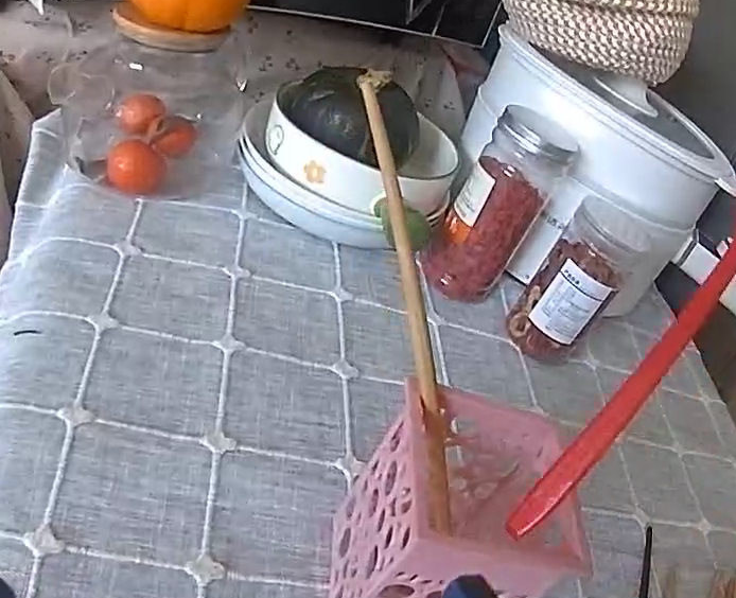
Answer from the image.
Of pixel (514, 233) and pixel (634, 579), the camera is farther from pixel (514, 233).
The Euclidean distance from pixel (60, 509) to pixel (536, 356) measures 350 millimetres.
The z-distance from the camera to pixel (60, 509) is 253 millimetres.
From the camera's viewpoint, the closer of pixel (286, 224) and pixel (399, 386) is pixel (399, 386).
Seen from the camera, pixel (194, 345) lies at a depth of 359 millimetres.
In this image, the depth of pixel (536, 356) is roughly 480 millimetres.
